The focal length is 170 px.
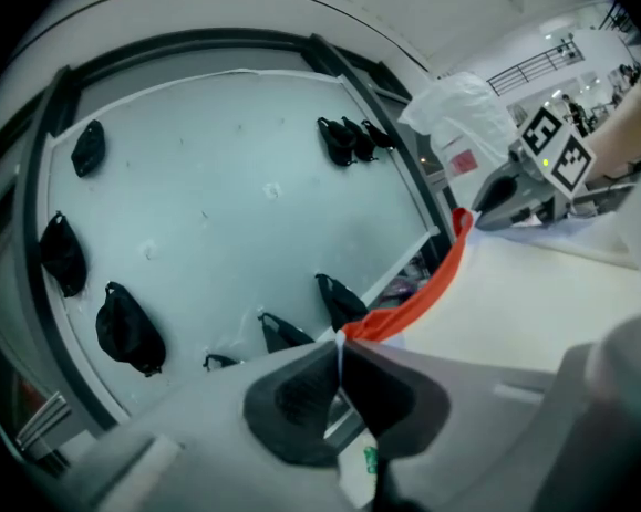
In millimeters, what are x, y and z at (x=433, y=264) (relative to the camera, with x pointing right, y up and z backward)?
(775, -60, -1010)

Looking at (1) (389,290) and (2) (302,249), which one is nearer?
(2) (302,249)

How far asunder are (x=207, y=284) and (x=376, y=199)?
2.464 ft

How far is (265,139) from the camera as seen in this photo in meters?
0.54

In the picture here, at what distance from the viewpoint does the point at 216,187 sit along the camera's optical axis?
0.45 m

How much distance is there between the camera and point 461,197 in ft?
1.30

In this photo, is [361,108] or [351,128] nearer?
[351,128]

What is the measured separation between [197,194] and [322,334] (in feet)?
1.92

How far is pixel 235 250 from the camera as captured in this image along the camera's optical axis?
45.4 cm

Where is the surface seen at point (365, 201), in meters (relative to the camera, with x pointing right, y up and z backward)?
(0.200, 0.243, -0.711)

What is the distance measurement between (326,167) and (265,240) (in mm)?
394

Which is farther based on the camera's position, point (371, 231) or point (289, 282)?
point (371, 231)

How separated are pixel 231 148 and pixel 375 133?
746 millimetres

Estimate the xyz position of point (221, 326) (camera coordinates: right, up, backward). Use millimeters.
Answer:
(-270, -191, -405)

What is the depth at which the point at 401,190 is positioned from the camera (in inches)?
34.00

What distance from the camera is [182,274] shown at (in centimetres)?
38.1

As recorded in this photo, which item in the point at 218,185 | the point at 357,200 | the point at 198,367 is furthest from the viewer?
the point at 357,200

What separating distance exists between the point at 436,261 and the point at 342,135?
3.146 ft

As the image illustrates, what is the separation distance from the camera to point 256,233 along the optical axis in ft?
1.60

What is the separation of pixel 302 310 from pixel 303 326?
0.175ft

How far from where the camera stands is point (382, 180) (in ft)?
2.61

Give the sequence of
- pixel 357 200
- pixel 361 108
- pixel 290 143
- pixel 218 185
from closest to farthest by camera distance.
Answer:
1. pixel 218 185
2. pixel 290 143
3. pixel 357 200
4. pixel 361 108

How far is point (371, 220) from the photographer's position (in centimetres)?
70.6
